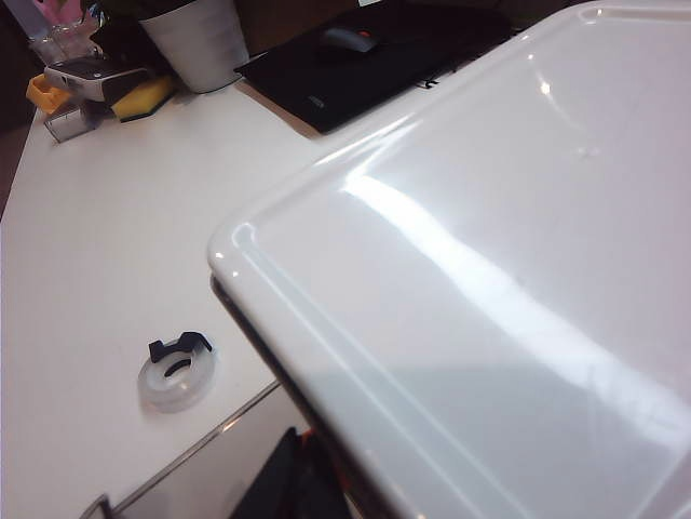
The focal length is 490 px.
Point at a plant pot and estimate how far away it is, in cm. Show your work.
Pixel: (198, 37)
Endpoints: (168, 59), (240, 31)
Size in the image = sqrt((240 - 168)^2 + (59 - 31)^2) = 77 px
Physical size ≈ 13.0 cm
Depth = focal length * physical size / size in the image = 490 * 13.0 / 77 = 82.7 cm
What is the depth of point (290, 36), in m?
0.906
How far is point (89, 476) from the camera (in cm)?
29.7
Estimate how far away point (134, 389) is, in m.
0.342
